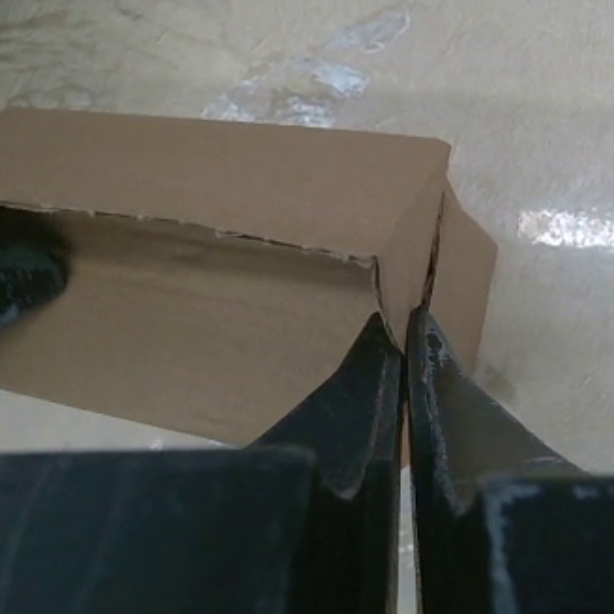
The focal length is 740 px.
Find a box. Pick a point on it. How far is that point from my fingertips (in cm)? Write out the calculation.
Where the fingertips would meet: at (404, 330), depth ~ 14.9 cm
Box: at (233, 253), depth ~ 16.3 cm
Ahead = object depth - fingertip depth = 16.3 - 14.9 = 1.4 cm
Right of the fingertips ~ -3.8 cm
Down from the fingertips ~ -1.5 cm
Straight-line distance = sqrt(ahead**2 + right**2 + down**2) = sqrt(1.4**2 + (-3.8)**2 + (-1.5)**2) = 4.3 cm
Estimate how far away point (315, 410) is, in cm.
9.3
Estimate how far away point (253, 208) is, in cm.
12.4
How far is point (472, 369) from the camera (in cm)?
24.4
